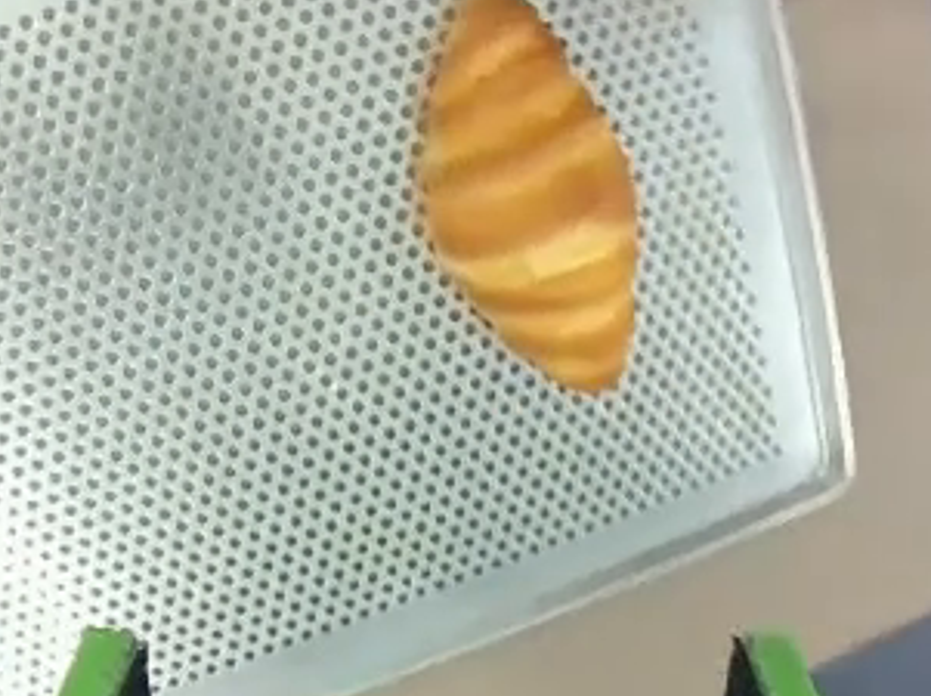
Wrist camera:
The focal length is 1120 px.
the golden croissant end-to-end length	5 inches.
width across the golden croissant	3 inches.
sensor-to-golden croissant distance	14 inches.
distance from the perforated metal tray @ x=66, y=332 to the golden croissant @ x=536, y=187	7 inches.
